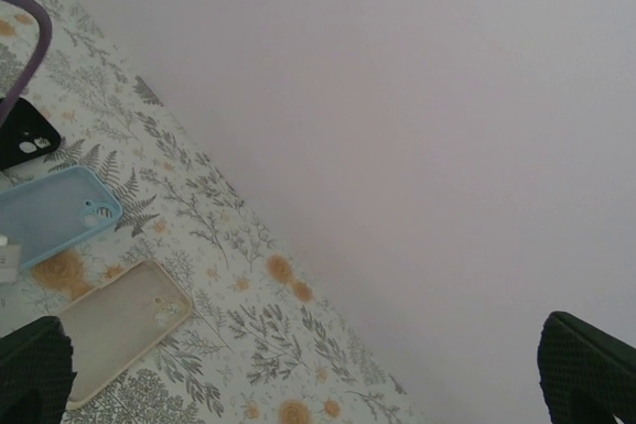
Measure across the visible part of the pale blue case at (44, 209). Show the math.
True size ≈ 7.6 cm
Opposite edges: (30, 181), (63, 249)
Size in pixels = √((63 − 30)² + (249 − 181)²) = 76 px
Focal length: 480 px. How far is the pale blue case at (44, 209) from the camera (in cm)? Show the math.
Depth = focal length × true size ÷ size in pixels = 480 × 7.6 ÷ 76 = 48.0 cm
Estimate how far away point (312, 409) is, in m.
0.508
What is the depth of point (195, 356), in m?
0.464
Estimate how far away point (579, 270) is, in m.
0.459
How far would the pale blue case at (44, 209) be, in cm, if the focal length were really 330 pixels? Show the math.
Depth = focal length × true size ÷ size in pixels = 330 × 7.6 ÷ 76 = 33.0 cm
